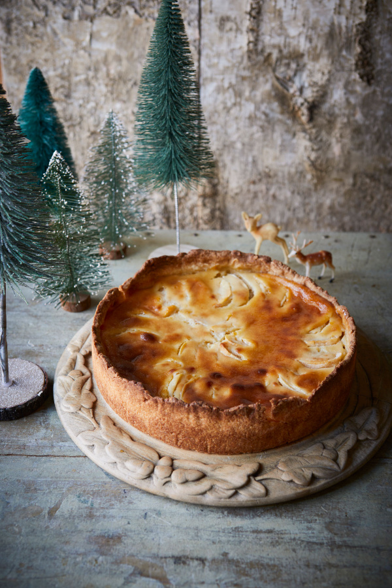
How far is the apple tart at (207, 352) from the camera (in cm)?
79.4
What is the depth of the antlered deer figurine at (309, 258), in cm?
96.6
